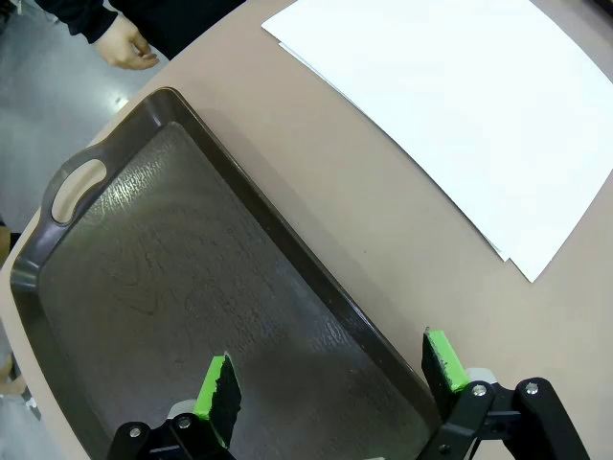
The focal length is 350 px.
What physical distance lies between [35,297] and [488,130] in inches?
17.93

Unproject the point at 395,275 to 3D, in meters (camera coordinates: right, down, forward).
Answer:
(0.063, 0.030, 0.236)

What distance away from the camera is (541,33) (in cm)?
24.1

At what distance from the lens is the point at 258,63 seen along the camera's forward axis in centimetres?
28.4

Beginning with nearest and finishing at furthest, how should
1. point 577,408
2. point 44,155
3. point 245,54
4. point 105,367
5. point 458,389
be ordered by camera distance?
point 458,389, point 577,408, point 105,367, point 245,54, point 44,155

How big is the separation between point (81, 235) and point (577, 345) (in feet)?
1.45

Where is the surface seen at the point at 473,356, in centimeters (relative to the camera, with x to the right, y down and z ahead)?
(12.1, 8.8, 21.7)

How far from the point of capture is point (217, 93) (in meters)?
0.29

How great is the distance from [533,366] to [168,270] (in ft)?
0.96

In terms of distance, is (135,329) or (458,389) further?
(135,329)

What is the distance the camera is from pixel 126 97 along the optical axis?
1429 mm

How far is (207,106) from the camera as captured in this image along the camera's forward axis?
11.22 inches

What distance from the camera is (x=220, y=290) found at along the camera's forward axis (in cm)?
25.1

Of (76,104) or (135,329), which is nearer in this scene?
(135,329)

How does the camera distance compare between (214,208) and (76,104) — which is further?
(76,104)

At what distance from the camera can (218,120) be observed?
281 mm

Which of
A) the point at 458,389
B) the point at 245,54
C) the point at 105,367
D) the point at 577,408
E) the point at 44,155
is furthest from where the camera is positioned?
the point at 44,155

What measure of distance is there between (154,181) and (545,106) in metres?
0.34

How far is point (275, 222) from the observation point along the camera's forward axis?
0.803ft

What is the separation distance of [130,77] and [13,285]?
1552 millimetres

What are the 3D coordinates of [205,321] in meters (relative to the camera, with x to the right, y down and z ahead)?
(-0.076, 0.067, 0.250)

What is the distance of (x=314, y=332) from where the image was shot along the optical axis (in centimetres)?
23.5

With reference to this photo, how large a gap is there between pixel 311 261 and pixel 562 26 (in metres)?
0.35
